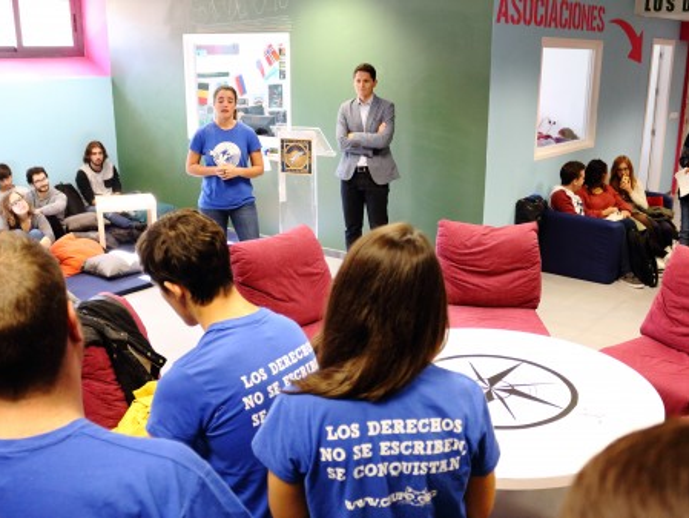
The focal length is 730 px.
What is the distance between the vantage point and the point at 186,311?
2067mm

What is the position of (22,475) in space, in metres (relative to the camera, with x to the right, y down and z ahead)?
(-0.48, 0.33, 1.13)

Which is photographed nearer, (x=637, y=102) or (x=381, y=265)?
(x=381, y=265)

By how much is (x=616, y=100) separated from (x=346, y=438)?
7.06 meters

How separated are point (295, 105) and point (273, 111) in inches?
12.8

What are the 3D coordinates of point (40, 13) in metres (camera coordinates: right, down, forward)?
(-3.32, -2.68, 8.20)

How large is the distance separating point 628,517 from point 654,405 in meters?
2.33

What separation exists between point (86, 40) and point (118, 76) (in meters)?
0.61

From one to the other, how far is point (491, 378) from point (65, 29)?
7.34m

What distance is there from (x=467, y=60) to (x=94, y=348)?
424 centimetres

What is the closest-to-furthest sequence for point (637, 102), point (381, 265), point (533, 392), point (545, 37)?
1. point (381, 265)
2. point (533, 392)
3. point (545, 37)
4. point (637, 102)

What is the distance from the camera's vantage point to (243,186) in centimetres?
545

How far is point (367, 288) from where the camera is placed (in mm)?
1477

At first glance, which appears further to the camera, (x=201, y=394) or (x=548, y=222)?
(x=548, y=222)

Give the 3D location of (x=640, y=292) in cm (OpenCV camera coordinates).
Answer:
(246, 28, 599)

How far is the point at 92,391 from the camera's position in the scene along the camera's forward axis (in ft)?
8.56

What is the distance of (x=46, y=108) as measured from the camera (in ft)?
26.5

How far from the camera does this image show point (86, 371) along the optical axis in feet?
8.55

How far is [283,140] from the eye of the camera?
253 inches

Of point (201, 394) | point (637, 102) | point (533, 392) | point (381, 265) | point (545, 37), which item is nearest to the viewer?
point (381, 265)

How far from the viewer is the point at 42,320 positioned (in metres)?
1.20

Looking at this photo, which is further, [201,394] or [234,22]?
[234,22]

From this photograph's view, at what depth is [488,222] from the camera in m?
6.20
